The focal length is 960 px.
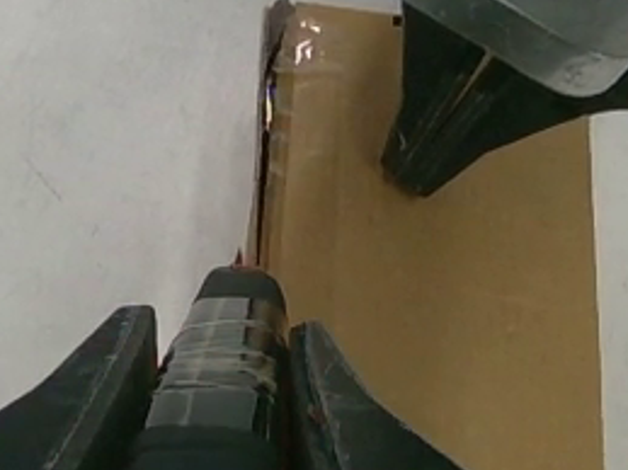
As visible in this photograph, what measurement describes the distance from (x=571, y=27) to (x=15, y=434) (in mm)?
72

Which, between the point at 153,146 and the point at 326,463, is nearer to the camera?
the point at 326,463

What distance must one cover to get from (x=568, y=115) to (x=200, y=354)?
0.399ft

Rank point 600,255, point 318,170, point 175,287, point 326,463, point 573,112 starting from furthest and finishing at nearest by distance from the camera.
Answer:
point 600,255
point 175,287
point 318,170
point 573,112
point 326,463

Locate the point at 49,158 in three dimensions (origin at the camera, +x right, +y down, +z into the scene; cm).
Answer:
(-8.7, -2.5, 31.0)

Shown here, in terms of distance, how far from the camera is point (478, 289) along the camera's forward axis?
0.27m

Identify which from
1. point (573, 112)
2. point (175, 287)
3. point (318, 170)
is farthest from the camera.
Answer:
point (175, 287)

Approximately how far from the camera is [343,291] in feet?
0.87

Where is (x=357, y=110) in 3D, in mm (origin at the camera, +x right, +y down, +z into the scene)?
(13, -37, 286)

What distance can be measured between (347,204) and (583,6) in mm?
177

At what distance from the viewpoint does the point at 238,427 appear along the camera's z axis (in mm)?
103

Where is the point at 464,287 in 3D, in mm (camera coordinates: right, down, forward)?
(42, 15, 273)

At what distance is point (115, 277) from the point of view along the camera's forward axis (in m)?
0.30

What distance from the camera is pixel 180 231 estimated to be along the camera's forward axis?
0.31 metres

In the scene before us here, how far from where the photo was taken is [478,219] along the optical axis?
11.05 inches

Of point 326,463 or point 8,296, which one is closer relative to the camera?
point 326,463

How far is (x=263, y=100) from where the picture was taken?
31.8 cm

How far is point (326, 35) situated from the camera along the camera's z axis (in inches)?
11.55

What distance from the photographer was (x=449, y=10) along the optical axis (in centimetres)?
11.1

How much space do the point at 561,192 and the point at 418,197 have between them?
4.4 centimetres

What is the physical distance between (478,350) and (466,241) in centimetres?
3.2

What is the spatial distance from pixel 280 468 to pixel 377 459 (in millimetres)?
14

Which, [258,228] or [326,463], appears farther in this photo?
[258,228]
